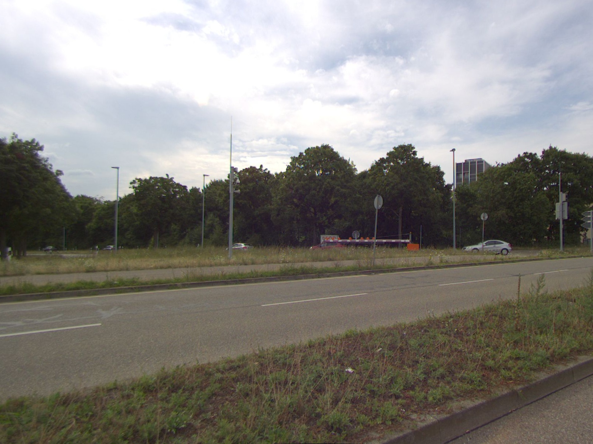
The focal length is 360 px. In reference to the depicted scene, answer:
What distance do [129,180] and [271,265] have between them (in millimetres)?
32598

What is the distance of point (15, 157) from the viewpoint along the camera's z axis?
3376 cm

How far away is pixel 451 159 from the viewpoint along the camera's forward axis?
29050mm

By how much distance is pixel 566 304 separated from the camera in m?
5.42

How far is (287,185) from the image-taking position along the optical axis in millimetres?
43049

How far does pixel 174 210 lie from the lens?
41134 mm

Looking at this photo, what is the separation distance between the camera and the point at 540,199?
41.0 meters

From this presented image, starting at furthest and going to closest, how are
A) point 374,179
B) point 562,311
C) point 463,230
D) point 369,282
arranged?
point 463,230, point 374,179, point 369,282, point 562,311

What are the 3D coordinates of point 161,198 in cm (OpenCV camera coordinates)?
(-1512, -258, 4240)

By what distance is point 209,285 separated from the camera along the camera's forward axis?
421 inches

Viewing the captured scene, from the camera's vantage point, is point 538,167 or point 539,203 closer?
point 539,203

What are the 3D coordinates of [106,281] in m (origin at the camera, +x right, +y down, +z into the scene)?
(-5.16, 1.57, 10.31)

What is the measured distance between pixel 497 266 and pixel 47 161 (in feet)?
157

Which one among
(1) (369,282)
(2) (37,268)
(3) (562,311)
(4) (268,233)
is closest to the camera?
(3) (562,311)

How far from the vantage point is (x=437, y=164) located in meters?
56.1

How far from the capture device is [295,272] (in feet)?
43.0

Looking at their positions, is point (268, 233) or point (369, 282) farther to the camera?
point (268, 233)

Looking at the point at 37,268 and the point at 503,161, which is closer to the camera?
the point at 37,268

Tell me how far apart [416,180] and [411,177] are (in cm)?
478

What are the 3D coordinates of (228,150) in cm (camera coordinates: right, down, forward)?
(-381, -389, 2100)

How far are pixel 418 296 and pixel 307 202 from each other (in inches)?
1503

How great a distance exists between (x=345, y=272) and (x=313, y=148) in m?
30.3

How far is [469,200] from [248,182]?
94.4 feet
